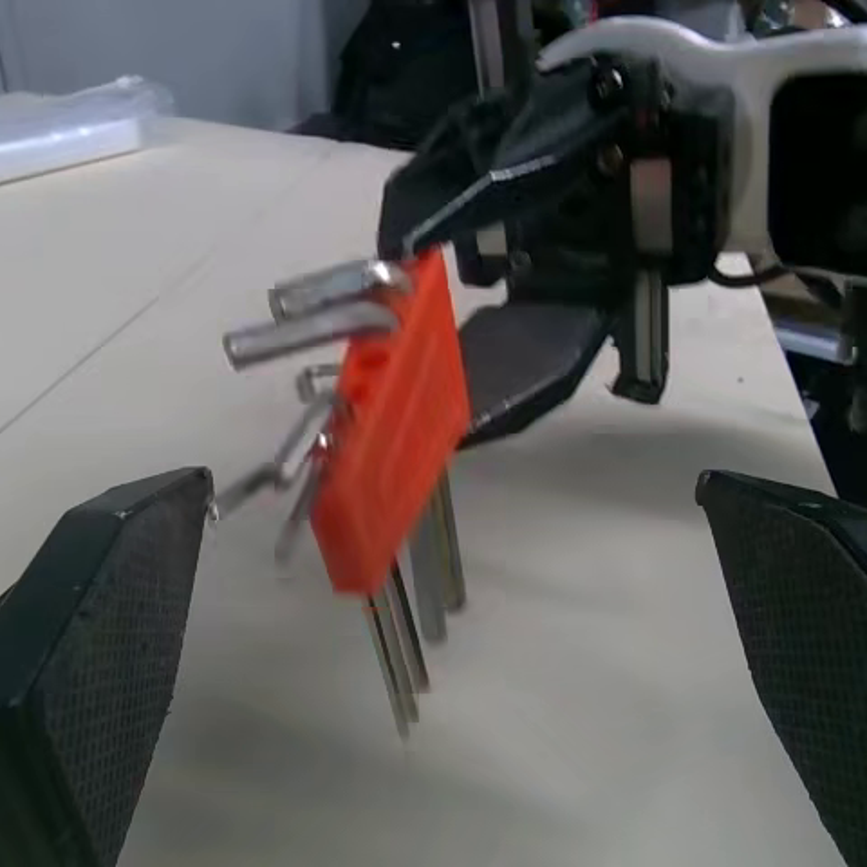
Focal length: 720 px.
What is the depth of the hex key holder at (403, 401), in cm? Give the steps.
Actual size ≈ 5.0 cm
Opposite edges: (360, 592), (439, 249)
Apparent size = √((439 − 360)² + (592 − 249)²) = 352 px
Depth = focal length × actual size / apparent size = 720 × 5.0 / 352 = 10.2 cm
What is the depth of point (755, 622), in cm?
8.7
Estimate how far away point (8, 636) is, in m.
0.061
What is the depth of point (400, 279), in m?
0.101
